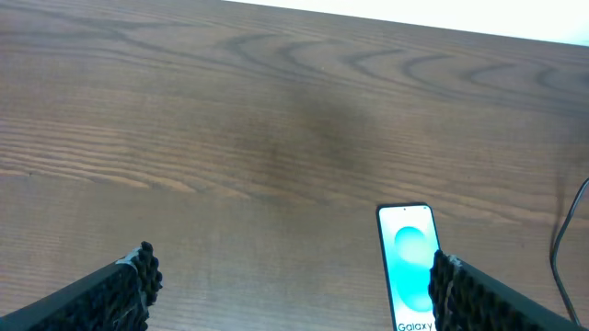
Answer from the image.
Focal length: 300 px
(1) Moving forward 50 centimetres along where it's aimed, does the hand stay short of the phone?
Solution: No
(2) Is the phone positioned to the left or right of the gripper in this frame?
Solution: Right
